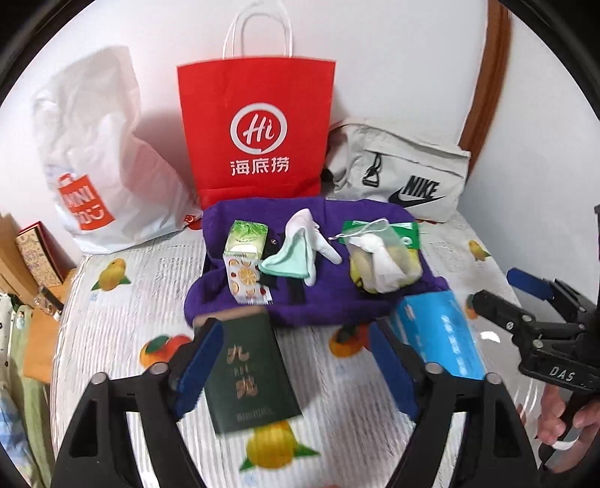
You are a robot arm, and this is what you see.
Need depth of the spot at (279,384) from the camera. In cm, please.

roughly 18.0 cm

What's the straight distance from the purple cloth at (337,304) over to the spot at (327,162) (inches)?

roughly 10.9 in

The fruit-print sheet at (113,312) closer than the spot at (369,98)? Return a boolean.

true

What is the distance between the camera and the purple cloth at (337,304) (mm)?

roughly 266 mm

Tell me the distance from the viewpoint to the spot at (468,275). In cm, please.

roughly 36.3 cm

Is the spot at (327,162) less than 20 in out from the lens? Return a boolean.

true

